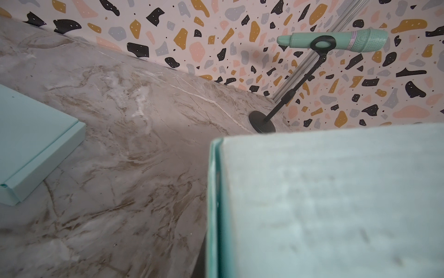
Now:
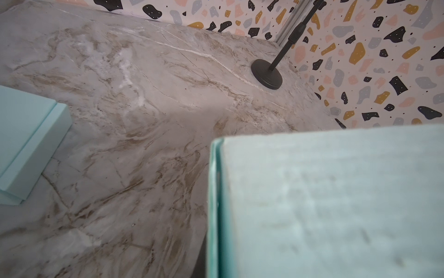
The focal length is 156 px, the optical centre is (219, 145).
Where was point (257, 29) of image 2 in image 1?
[257, 87]
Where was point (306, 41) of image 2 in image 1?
[298, 102]
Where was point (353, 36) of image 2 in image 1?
[337, 105]
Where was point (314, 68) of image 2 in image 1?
[305, 125]
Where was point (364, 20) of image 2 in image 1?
[345, 95]
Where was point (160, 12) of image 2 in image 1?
[178, 64]
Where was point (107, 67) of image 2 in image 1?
[125, 99]
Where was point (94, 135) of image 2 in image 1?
[100, 153]
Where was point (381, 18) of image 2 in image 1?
[358, 95]
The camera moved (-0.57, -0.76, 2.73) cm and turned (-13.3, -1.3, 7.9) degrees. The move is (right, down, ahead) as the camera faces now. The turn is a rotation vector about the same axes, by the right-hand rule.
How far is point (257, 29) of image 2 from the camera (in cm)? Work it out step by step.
In image 1: (257, 87)
Lens distortion: small, but non-square pixels can throw off triangulation
Depth ≈ 64.1 cm
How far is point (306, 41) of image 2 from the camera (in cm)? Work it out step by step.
In image 1: (298, 102)
Lens distortion: small, but non-square pixels can throw off triangulation
Depth ≈ 66.6 cm
